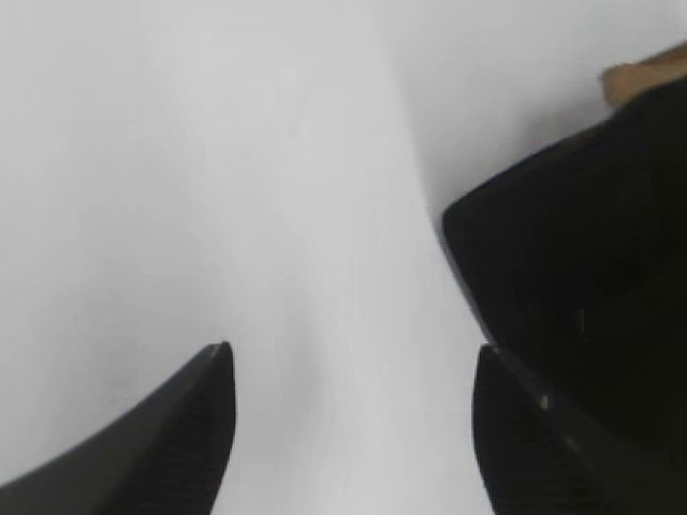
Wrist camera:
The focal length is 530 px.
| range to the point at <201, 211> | 0.29 m. |
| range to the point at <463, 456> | 0.28 m. |
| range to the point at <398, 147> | 0.32 m. |
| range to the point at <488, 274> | 0.30 m. |
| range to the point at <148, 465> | 0.07 m. |
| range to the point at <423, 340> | 0.29 m. |
